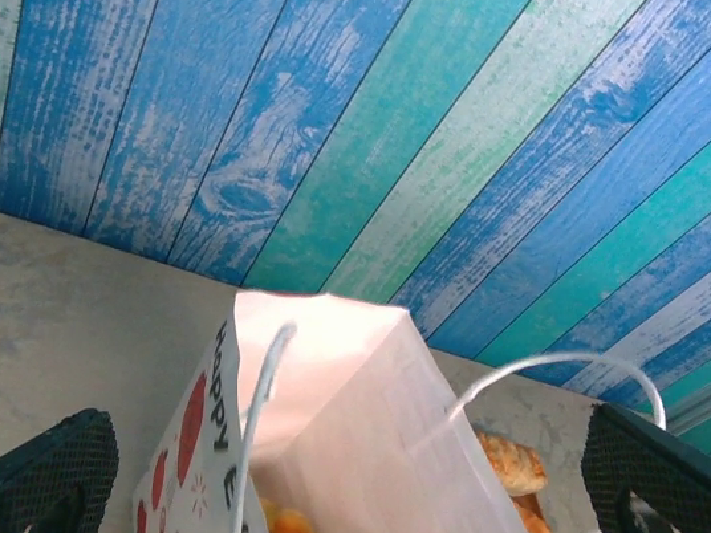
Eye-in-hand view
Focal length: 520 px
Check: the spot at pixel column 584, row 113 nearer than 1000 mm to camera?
yes
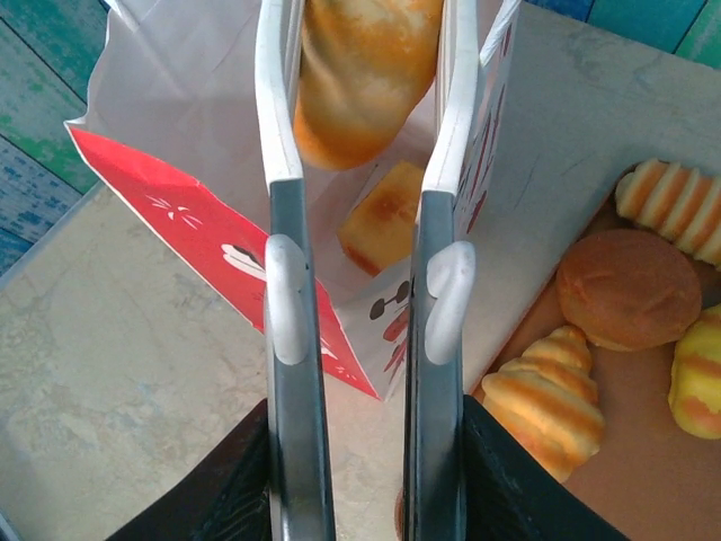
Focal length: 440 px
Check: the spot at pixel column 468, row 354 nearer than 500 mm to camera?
yes
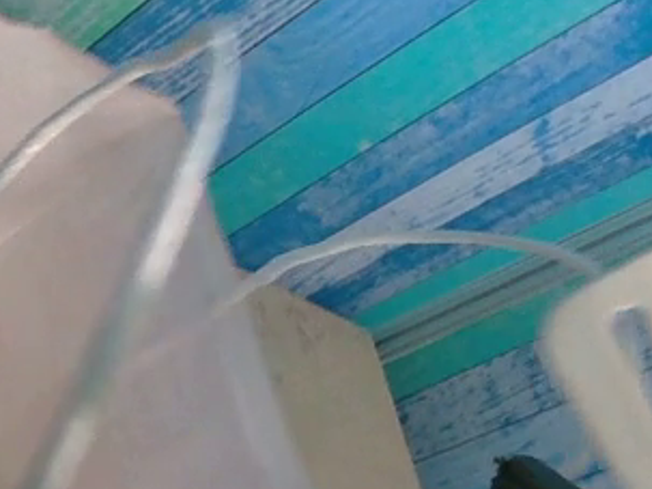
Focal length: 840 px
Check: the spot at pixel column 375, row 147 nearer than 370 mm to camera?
no
